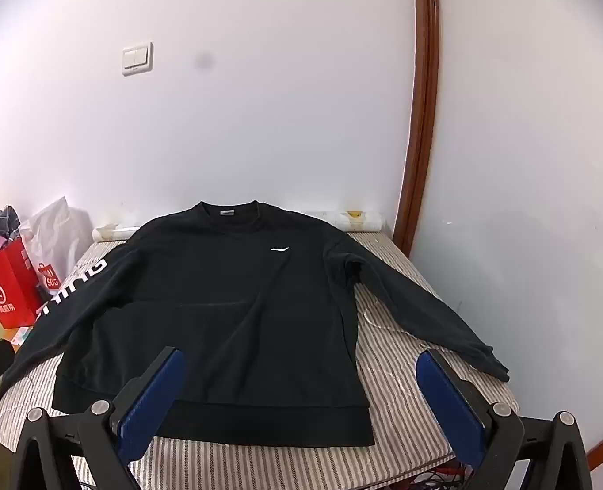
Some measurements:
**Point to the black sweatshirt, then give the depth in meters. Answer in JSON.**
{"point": [216, 315], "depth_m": 0.45}

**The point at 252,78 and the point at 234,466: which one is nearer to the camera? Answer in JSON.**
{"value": "point at 234,466"}

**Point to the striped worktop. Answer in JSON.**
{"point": [251, 470]}

